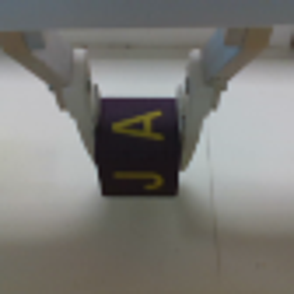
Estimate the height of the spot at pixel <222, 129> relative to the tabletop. 0.0cm.
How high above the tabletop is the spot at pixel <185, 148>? 3.5cm.
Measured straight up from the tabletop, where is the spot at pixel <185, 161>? 2.2cm.
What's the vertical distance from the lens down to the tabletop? 17.7cm.
